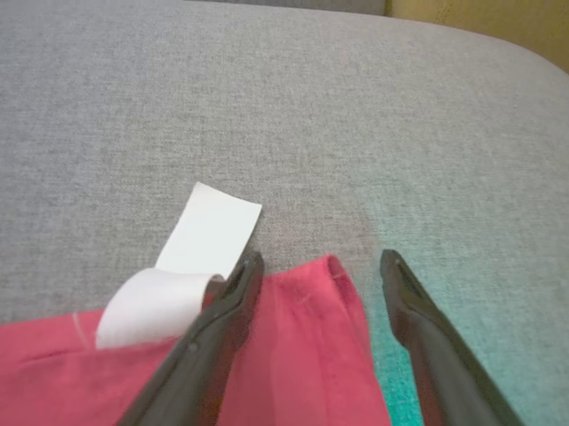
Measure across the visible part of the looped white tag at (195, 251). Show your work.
Physical size ≈ 5.9 cm
Opposite edges: (127, 345), (236, 197)
Apparent size = sqrt((236 - 127)^2 + (345 - 197)^2) = 184 px
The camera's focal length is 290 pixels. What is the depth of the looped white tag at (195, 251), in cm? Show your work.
Depth = focal length * physical size / apparent size = 290 * 5.9 / 184 = 9.3 cm
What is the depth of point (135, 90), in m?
0.127
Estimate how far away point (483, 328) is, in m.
0.108
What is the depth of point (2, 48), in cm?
13.0
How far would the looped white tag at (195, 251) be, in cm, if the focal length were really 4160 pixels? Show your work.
Depth = focal length * physical size / apparent size = 4160 * 5.9 / 184 = 133.4 cm
